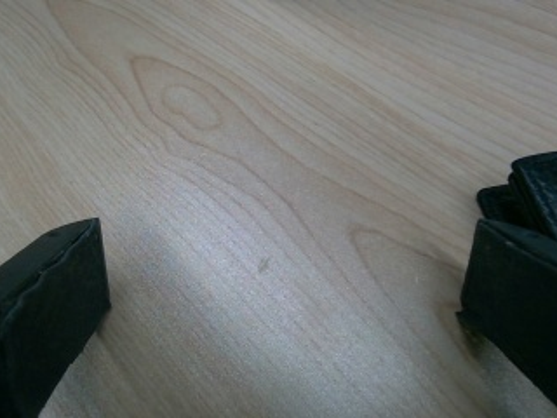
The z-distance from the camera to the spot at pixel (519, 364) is 7.5cm.
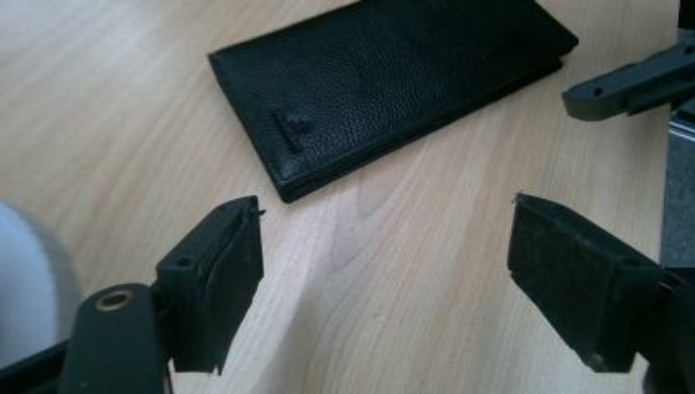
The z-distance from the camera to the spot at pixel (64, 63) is 20.2cm.
